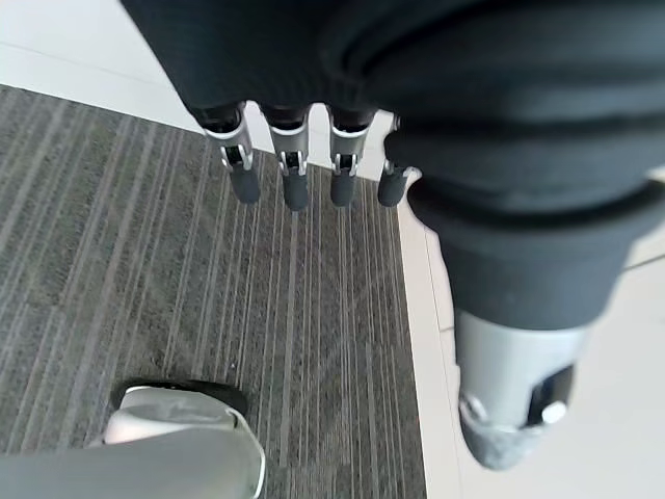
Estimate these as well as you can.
The distance from the camera to pixel (642, 375) is 11.7in.
Between pixel (193, 483) and pixel (62, 179), the more distant from the lens is pixel (62, 179).
The camera is separated from pixel (441, 274) by 24.4in.
Comparing pixel (601, 228) and pixel (256, 264), the smaller distance from the camera belongs to pixel (601, 228).
The distance from the camera to pixel (44, 99) is 23.6in.
